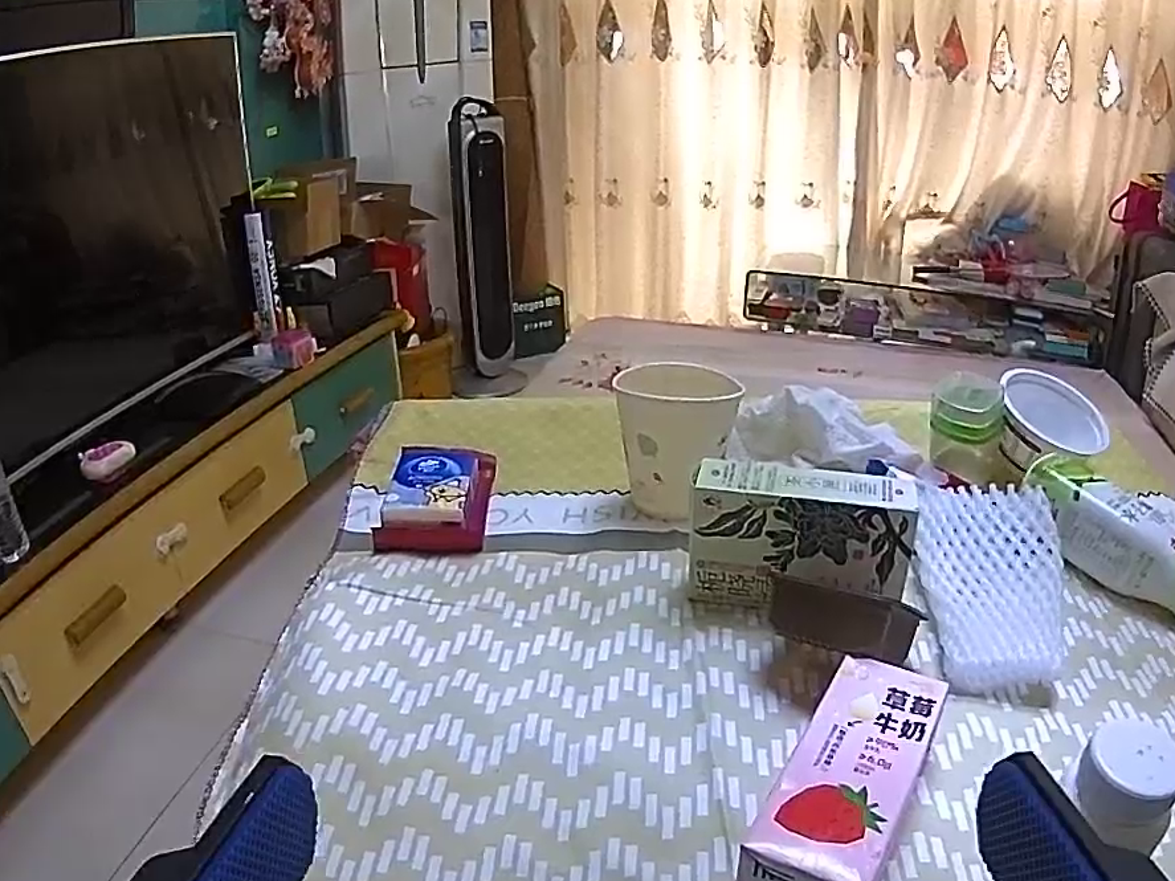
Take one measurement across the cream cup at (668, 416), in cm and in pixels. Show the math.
Real size ≈ 10.3 cm
Edges: (637, 511), (687, 361)
Size in the image = √((687 - 637)² + (511 - 361)²) = 158 px
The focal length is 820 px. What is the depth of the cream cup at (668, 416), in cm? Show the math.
Distance from the camera = focal length · real size / size in the image = 820 · 10.3 / 158 = 53.5 cm
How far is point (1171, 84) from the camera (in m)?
2.10
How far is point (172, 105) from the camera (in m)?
1.51
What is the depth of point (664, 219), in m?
2.84
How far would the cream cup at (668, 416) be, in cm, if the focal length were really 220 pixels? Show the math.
Distance from the camera = focal length · real size / size in the image = 220 · 10.3 / 158 = 14.3 cm
